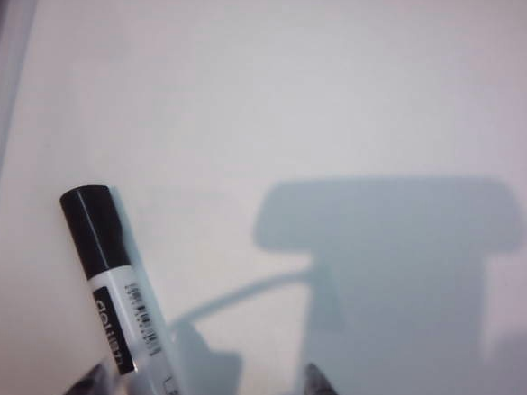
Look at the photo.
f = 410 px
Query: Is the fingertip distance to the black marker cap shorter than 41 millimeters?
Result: No
